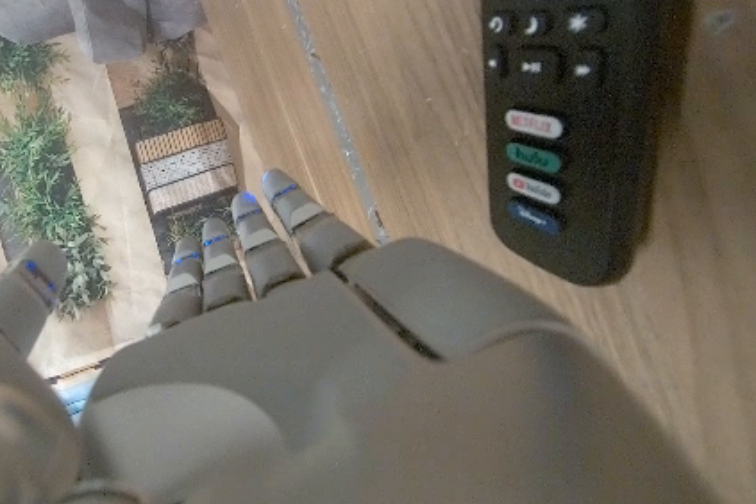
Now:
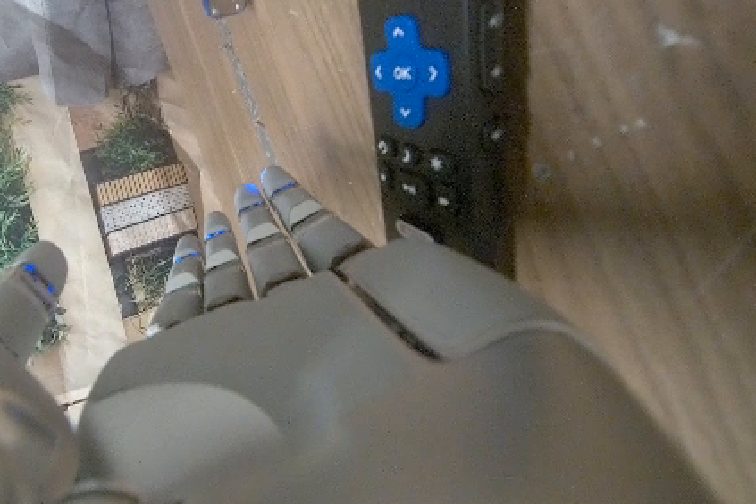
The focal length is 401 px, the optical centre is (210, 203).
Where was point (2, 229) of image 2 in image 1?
[47, 188]
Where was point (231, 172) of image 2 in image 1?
[275, 122]
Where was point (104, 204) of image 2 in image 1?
[144, 162]
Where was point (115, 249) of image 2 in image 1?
[156, 206]
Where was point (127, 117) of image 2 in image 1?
[165, 72]
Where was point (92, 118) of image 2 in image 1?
[129, 74]
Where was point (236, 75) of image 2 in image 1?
[288, 7]
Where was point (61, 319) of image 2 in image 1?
[106, 276]
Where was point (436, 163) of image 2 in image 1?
[578, 22]
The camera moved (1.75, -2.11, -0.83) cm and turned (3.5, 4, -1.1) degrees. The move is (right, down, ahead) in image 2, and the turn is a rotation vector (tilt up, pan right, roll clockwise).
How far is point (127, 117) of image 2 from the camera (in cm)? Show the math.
In image 1: (165, 72)
Lens distortion: small, but non-square pixels can throw off triangulation
Depth ≈ 53.7 cm
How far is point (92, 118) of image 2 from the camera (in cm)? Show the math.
In image 1: (129, 74)
Lens distortion: small, but non-square pixels can throw off triangulation
Depth ≈ 52.6 cm
